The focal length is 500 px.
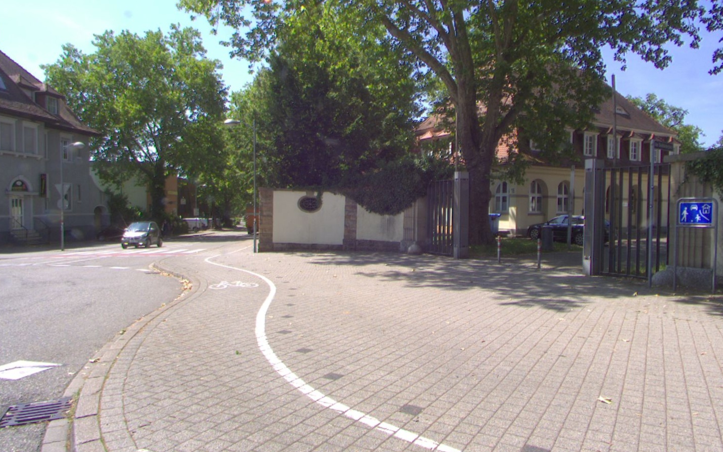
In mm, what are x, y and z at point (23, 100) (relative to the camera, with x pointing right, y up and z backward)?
(-22535, 8064, -33829)

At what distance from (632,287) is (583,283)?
1.06m

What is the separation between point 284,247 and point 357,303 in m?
14.5

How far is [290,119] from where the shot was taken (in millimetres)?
21508

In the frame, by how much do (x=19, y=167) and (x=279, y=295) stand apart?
3225cm

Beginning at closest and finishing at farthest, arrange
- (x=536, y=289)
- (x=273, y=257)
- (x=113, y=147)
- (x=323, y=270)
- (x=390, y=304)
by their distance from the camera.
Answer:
(x=390, y=304), (x=536, y=289), (x=323, y=270), (x=273, y=257), (x=113, y=147)

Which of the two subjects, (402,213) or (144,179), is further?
(144,179)

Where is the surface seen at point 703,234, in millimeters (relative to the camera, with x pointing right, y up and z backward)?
(7397, -183, -10514)

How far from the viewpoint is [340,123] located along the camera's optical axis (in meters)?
22.9

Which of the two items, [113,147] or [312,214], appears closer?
[312,214]

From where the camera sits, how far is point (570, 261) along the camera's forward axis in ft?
56.0

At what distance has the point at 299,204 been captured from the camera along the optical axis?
2263 centimetres

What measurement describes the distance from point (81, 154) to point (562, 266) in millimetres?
39476

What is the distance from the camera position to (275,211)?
2254cm

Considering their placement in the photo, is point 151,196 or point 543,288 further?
point 151,196

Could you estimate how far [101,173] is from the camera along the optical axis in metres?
47.2

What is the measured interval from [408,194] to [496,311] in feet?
38.7

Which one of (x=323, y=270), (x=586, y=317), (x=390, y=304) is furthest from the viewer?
(x=323, y=270)

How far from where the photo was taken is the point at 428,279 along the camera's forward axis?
1219 centimetres

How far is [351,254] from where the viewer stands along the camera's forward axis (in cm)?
1997

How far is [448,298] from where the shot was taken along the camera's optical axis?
9.24 m

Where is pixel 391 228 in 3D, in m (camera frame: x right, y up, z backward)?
(1.25, -0.09, -20.73)

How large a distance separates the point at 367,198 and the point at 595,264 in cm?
1056
